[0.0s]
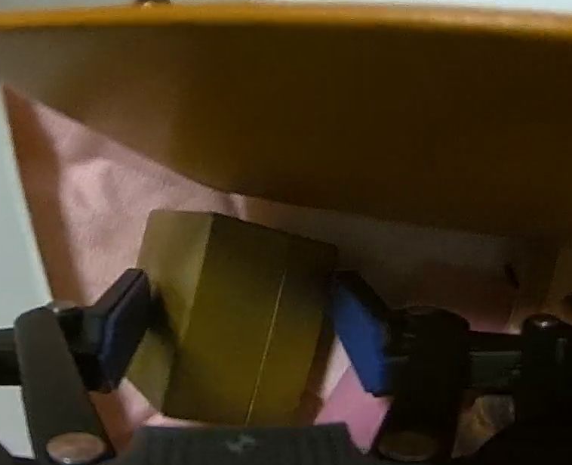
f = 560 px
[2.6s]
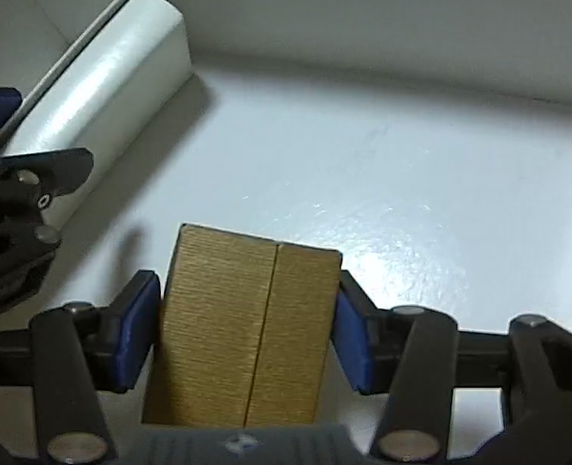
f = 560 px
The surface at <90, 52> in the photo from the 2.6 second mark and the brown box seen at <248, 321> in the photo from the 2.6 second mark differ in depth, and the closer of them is the brown box seen at <248, 321> in the photo from the 2.6 second mark.
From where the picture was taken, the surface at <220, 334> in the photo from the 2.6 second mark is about 13.4 cm away.
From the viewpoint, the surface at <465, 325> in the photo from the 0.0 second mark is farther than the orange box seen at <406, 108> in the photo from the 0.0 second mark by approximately 2.4 cm.
